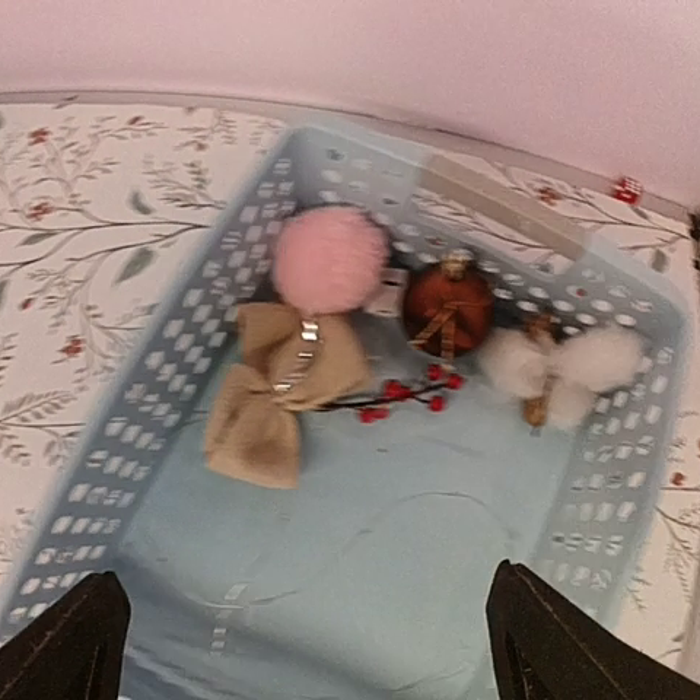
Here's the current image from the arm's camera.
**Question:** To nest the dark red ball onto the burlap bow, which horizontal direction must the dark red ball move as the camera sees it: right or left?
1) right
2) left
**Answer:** 2)

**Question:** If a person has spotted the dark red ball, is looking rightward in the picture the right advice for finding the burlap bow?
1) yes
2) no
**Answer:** 2)

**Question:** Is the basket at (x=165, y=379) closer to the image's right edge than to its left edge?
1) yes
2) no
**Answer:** 2)

